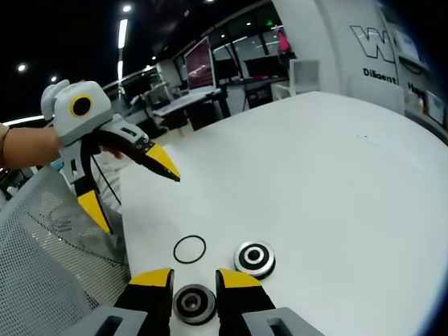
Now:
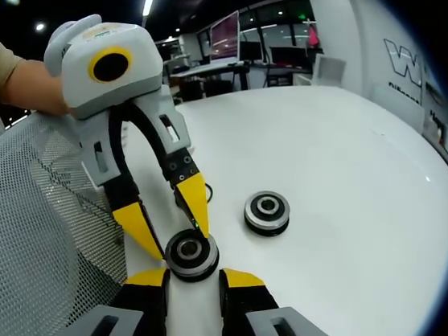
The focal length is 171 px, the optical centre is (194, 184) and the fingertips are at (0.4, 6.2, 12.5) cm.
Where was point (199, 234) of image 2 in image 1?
[198, 289]
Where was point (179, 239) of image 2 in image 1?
[182, 294]
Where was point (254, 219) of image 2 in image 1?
[243, 269]
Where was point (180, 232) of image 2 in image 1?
[183, 288]
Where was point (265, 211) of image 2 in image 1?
[251, 262]
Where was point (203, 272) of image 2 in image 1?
[204, 318]
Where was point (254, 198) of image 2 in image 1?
[241, 250]
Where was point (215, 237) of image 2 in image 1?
[212, 286]
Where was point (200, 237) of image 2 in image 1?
[200, 292]
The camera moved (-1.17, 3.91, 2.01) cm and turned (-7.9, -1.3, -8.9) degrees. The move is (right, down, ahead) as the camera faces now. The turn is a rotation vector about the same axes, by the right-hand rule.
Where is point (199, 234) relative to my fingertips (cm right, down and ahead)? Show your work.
Match in image 1: (198, 289)
Lens distortion: too large to triangulate
Estimated depth ~ 13.2 cm
Right of the camera = (x - centre x) * depth / focal length = (199 - 194) * 13.2 / 171 = 0.4 cm
Down from the camera = (y - centre y) * depth / focal length = (234 - 184) * 13.2 / 171 = 3.9 cm
Offset = (right, down, depth) - fingertips = (0.4, 3.9, 13.2) - (0.4, 6.2, 12.5) = (0.0, -2.3, 0.7) cm
Between the fingers? no
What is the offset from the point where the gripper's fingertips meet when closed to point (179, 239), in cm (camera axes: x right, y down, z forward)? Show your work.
Match in image 1: (182, 294)
Lens distortion: too large to triangulate
Estimated depth ~ 13.3 cm
Right of the camera ~ -1.2 cm
Down from the camera ~ 4.5 cm
Offset = (right, down, depth) - fingertips = (-1.2, 4.5, 13.3) - (0.4, 6.2, 12.5) = (-1.6, -1.7, 0.8) cm
Between the fingers? maybe
